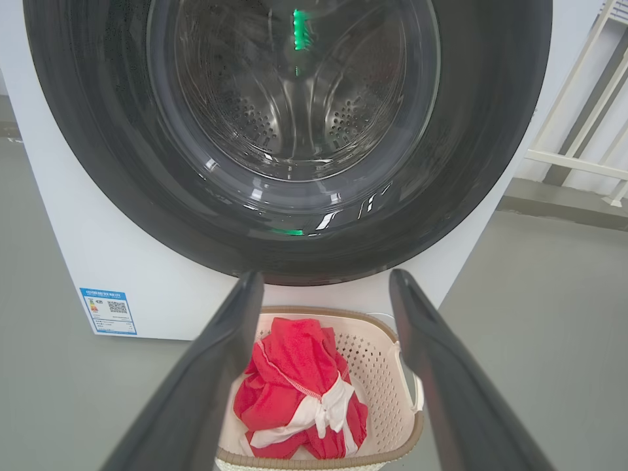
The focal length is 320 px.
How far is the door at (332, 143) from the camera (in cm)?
34.0
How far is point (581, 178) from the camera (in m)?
1.522
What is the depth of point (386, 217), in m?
0.406
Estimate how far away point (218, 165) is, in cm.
41.1
